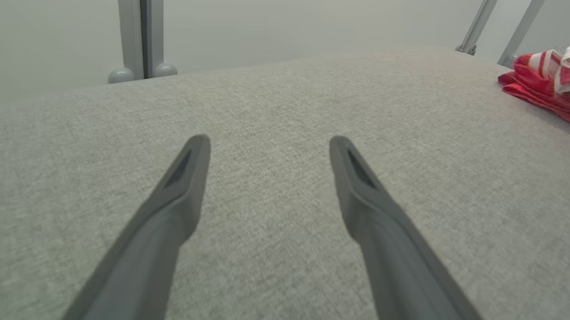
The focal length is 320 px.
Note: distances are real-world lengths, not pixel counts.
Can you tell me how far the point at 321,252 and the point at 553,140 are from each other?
0.23 metres

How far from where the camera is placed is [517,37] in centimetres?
105.2

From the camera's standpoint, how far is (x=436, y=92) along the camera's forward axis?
0.29 metres

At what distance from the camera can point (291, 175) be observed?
0.523ft

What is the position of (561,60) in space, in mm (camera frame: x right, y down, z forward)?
(250, -89, 274)

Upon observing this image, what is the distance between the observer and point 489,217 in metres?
0.16

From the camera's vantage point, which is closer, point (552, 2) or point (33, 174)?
point (33, 174)

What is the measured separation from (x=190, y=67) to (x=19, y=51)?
0.24 metres

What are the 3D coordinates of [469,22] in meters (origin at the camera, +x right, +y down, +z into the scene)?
(0.609, -0.454, 1.000)

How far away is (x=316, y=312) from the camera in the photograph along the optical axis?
109 mm

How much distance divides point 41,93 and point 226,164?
17.06 inches

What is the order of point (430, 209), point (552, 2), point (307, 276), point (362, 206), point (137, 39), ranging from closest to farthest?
1. point (362, 206)
2. point (307, 276)
3. point (430, 209)
4. point (137, 39)
5. point (552, 2)

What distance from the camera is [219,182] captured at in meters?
0.15

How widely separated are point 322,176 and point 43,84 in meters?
0.46

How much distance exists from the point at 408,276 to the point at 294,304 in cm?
5.6

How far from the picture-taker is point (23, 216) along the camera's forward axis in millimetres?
119

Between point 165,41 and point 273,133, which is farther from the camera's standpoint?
point 165,41

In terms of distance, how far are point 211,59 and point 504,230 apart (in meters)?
0.52

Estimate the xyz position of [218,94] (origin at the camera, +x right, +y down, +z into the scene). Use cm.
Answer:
(-4.8, -4.7, 22.3)

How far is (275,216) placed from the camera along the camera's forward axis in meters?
0.14

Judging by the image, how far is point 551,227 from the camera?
160 mm

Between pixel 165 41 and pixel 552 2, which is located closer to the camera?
pixel 165 41

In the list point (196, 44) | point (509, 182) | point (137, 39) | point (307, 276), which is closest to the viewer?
point (307, 276)
